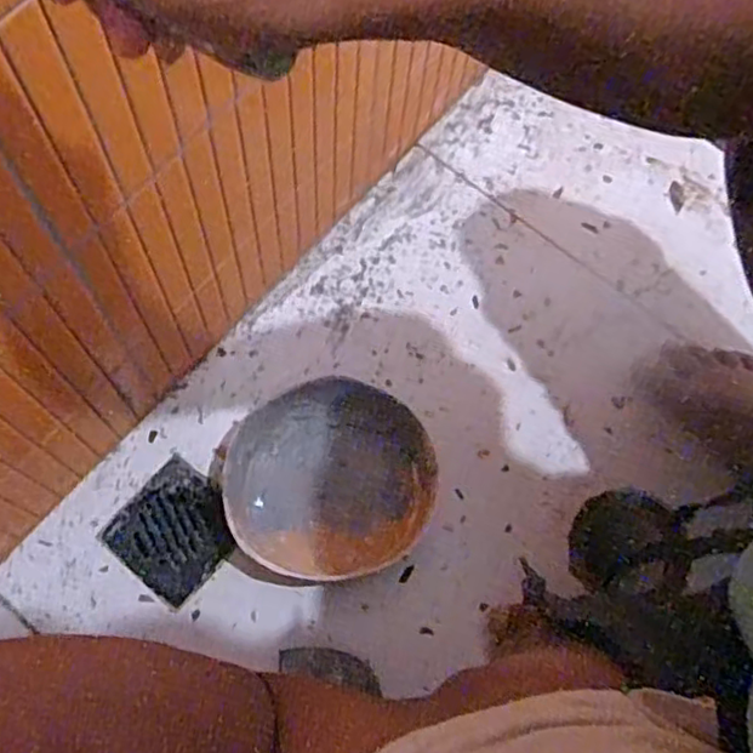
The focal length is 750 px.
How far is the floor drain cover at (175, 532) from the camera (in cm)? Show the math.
Edges: (216, 483), (129, 572)
Physical size ≈ 11.9 cm
Size in pixels = √((216 − 129)² + (572 − 483)²) = 124 px
Distance = focal length × physical size / size in pixels = 750 × 11.9 / 124 = 72.0 cm
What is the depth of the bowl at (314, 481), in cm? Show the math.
Edges: (219, 481), (437, 481)
Physical size ≈ 20.2 cm
Size in pixels = 437 − 219 = 218 px
Distance = focal length × physical size / size in pixels = 750 × 20.2 / 218 = 69.5 cm
